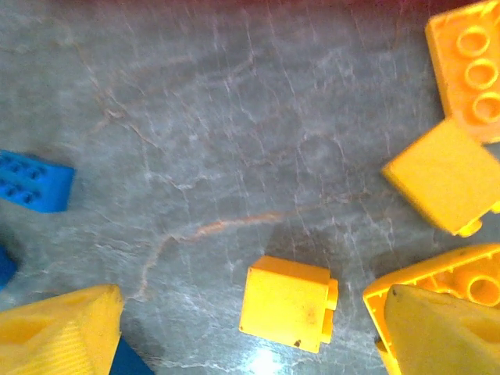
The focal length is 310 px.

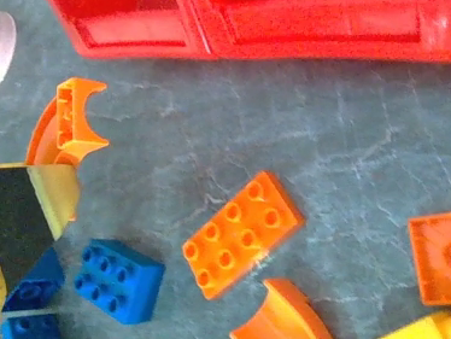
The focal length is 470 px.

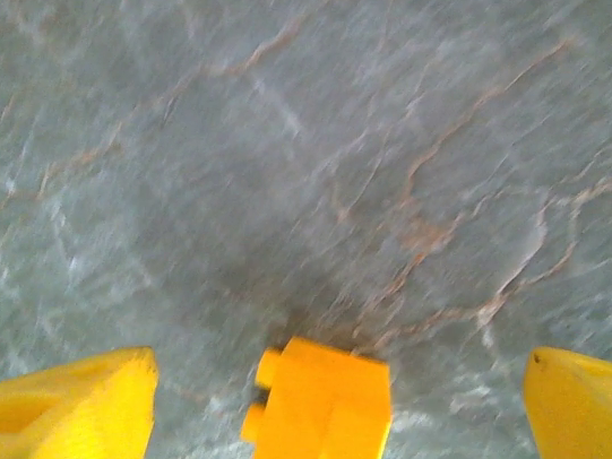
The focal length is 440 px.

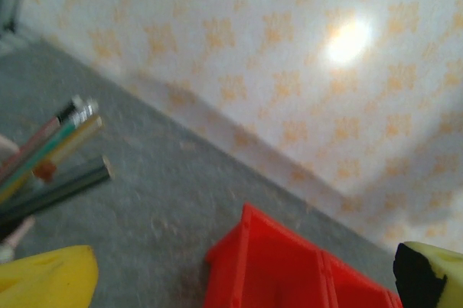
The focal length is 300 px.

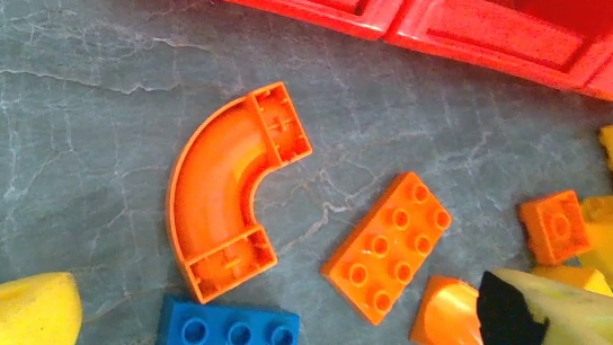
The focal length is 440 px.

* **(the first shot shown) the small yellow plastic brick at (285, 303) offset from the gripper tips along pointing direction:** 3.4cm
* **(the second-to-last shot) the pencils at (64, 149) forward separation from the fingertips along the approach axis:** 8.7cm
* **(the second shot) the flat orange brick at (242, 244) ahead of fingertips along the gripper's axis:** 10.4cm
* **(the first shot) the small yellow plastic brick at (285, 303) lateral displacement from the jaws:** 1.5cm to the right
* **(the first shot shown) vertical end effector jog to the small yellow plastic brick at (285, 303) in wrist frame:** 3.9cm down
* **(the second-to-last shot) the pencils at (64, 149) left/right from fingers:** 10.6cm to the left
